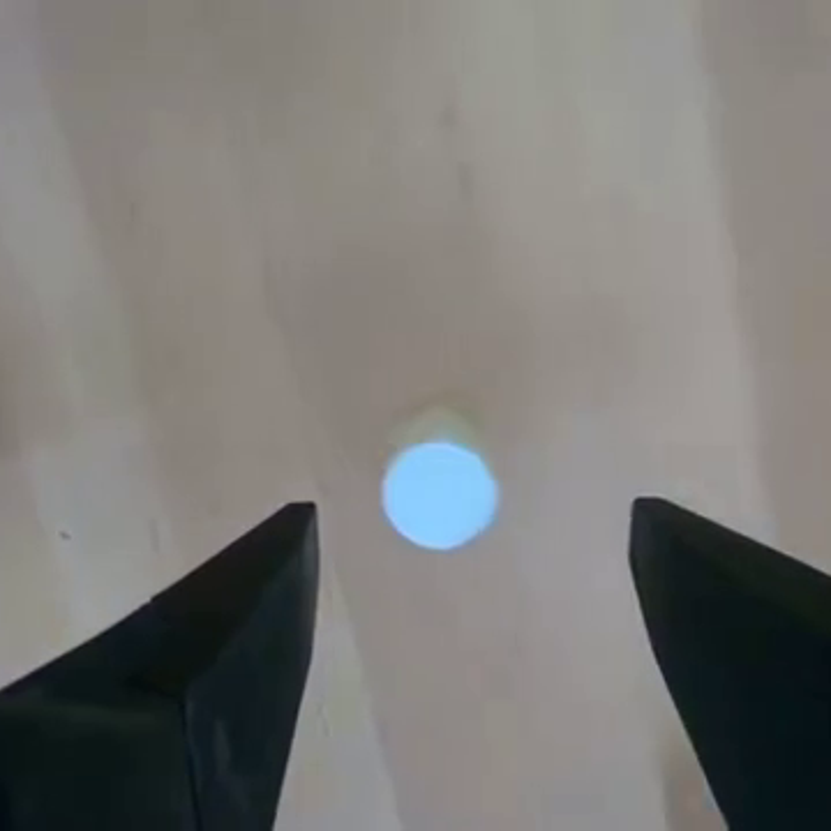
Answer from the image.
> if the hand moves 10 cm straight ahead, does it still fall short of the cap
Answer yes or no.
no
